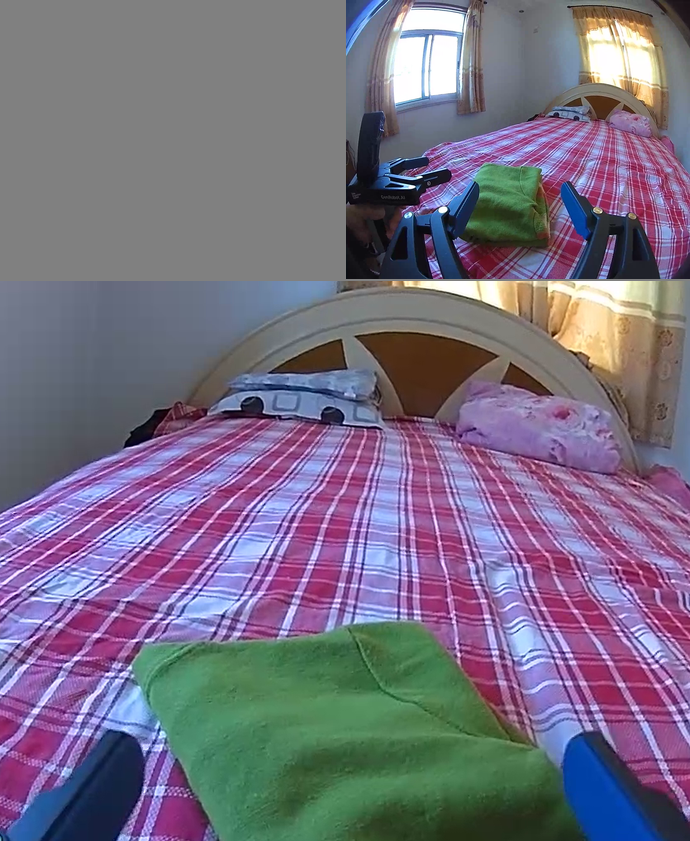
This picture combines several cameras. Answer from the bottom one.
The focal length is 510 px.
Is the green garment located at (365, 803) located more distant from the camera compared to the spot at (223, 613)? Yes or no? no
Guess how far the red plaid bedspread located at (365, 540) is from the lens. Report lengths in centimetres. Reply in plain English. The red plaid bedspread located at (365, 540) is at a depth of 66.8 cm.
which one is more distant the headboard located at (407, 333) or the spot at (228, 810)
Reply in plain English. Of the two, the headboard located at (407, 333) and the spot at (228, 810), the farther is the headboard located at (407, 333).
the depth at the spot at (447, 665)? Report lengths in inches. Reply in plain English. Relative to the camera, the spot at (447, 665) sits at a depth of 13.1 in.
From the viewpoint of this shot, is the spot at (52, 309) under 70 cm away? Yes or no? no
